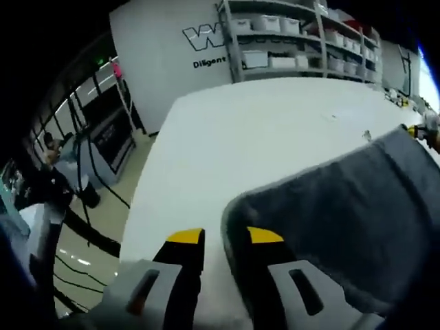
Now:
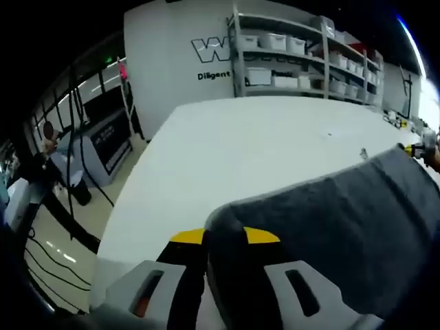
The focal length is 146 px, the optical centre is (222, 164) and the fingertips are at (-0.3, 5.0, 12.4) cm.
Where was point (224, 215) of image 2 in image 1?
[241, 207]
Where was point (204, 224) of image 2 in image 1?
[222, 216]
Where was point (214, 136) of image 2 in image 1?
[220, 126]
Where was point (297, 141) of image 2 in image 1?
[302, 125]
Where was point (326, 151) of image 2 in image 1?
[331, 134]
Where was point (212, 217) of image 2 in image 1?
[228, 208]
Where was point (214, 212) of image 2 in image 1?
[230, 203]
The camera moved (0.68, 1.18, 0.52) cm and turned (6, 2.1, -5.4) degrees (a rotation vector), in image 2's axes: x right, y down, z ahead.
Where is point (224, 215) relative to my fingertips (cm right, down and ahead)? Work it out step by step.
Match in image 1: (241, 207)
Lens distortion: small
With the camera's turn undone = (241, 207) rotated by (-6, -2.1, 5.4) degrees = (231, 225)
Disparity in y = 225 - 215 = 10 px
Pixels from centre = 225 - 164 = 61 px
Depth = (focal length * move down - pixels from centre * move ahead) / disparity = (146 * 1.18 - 61 * 0.52) / 10 = (172.28 - 31.72) / 10 = 140.56 / 10 = 14.1 cm
Right of the camera: about 0.1 cm
Down from the camera: about 5.1 cm
From the fingertips = (right, down, depth) - fingertips = (0.1, 5.1, 14.1) - (-0.3, 5.0, 12.4) = (0.4, 0.1, 1.7) cm
If I closed now, would that point be between the fingertips? no
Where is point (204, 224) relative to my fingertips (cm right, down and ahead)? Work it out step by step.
Match in image 1: (222, 216)
Lens distortion: too large to triangulate
Depth: about 15.5 cm
Right of the camera: about -2.1 cm
Down from the camera: about 6.8 cm
From the fingertips = (right, down, depth) - fingertips = (-2.1, 6.8, 15.5) - (-0.3, 5.0, 12.4) = (-1.8, 1.8, 3.1) cm
If I closed now, would that point be between the fingertips? no
